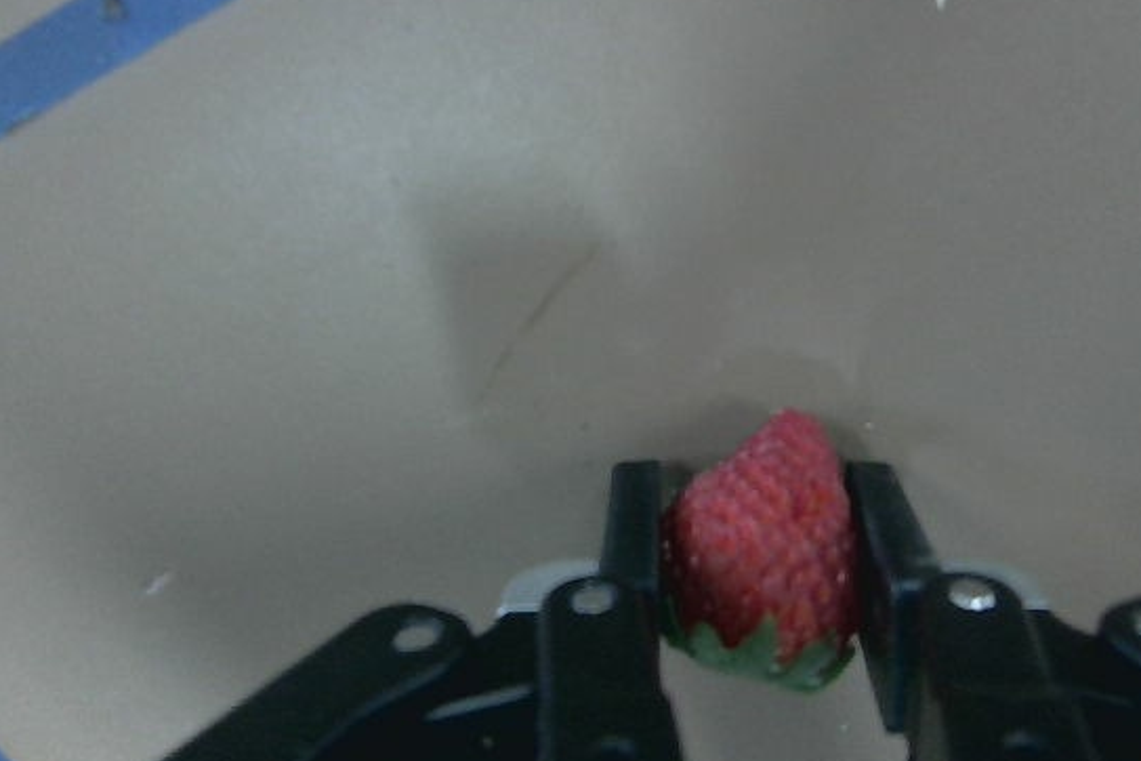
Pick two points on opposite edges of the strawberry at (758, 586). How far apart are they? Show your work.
Actual size ~ 3.3 cm
Endpoints: (754, 434), (762, 678)
Size in pixels = sqrt((762 - 754)**2 + (678 - 434)**2) = 244 px
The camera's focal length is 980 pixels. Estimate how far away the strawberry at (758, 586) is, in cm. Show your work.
Distance = focal length * actual size / size in pixels = 980 * 3.3 / 244 = 13.3 cm
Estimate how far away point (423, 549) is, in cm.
15.7
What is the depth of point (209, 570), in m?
0.157
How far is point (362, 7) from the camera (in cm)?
12.8
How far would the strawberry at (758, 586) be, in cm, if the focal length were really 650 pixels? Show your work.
Distance = focal length * actual size / size in pixels = 650 * 3.3 / 244 = 8.8 cm
